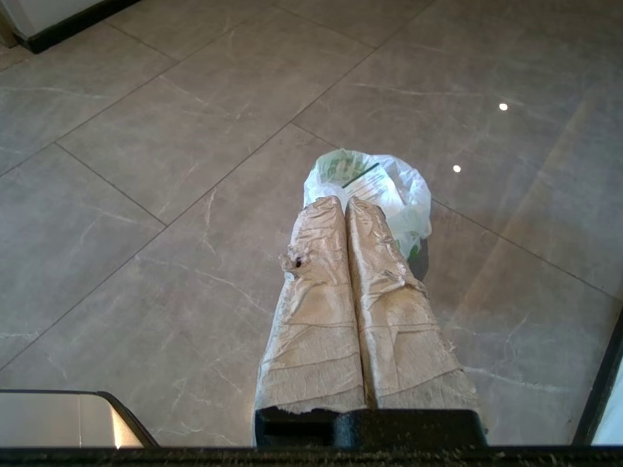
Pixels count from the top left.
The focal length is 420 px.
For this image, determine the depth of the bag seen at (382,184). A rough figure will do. approximately 75 centimeters
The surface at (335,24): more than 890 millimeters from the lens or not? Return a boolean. true
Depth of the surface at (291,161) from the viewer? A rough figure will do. approximately 100 centimeters
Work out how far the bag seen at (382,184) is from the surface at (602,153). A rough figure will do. approximately 67 centimeters
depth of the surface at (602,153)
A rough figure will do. approximately 104 centimeters
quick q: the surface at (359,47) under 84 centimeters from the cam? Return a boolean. false
